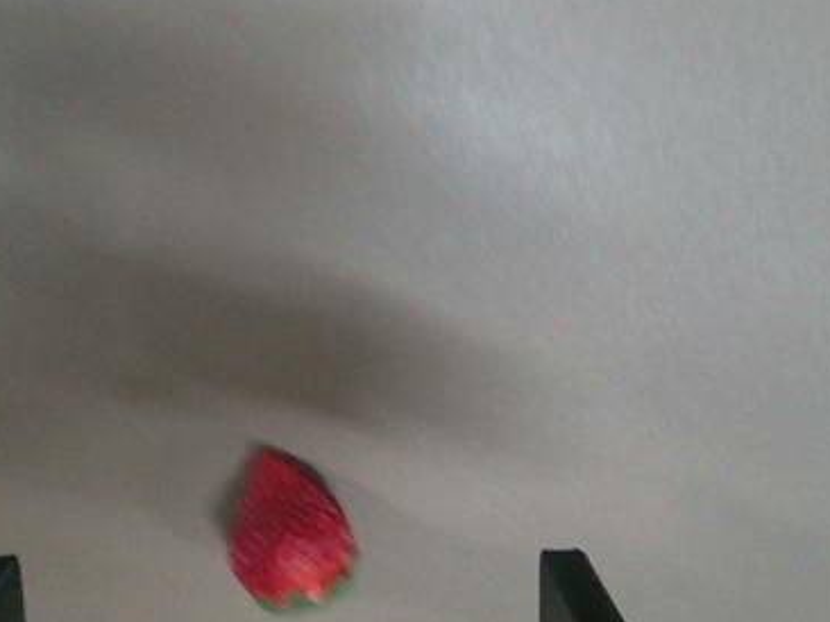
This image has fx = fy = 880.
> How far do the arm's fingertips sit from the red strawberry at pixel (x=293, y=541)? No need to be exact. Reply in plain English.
I estimate 4 cm.
